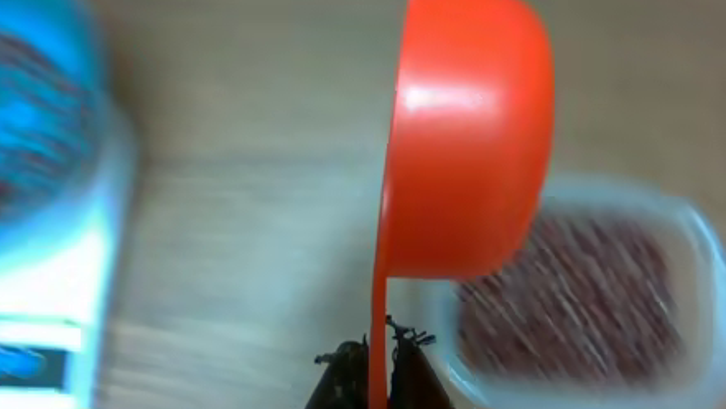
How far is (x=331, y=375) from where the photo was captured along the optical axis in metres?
0.079

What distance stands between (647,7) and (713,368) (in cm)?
25.2

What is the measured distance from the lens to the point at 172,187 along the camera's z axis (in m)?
0.338

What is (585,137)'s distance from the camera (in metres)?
0.358

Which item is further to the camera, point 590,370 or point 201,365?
point 201,365

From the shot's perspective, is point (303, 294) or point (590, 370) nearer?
point (590, 370)

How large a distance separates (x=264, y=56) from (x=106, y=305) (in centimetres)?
18.1

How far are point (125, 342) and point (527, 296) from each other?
234 mm

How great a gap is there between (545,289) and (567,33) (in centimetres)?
18.8

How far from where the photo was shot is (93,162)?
302 mm

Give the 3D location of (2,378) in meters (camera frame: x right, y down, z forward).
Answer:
(-0.193, 0.093, 0.301)

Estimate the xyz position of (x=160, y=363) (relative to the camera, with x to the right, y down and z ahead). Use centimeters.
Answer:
(-11.8, 9.2, 32.3)

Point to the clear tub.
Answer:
(713, 291)

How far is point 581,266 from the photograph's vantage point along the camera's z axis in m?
0.307

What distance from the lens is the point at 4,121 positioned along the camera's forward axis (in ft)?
0.967

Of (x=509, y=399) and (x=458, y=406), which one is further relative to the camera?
(x=458, y=406)

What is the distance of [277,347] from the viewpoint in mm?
328

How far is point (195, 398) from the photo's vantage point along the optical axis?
0.322m
